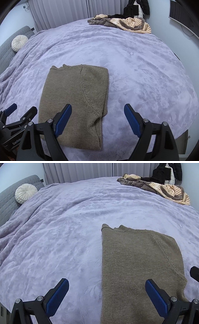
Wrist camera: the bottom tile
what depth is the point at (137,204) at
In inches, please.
17.4 inches, roughly.
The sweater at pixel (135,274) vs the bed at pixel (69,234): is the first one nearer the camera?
yes
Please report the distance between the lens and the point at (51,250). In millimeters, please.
About 309 millimeters.
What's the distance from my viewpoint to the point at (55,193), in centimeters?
Roughly 91.5 centimeters from the viewpoint.
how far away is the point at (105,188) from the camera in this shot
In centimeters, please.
70.4 centimeters.
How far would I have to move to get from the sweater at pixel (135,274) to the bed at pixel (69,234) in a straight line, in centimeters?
About 28.0 centimeters apart.
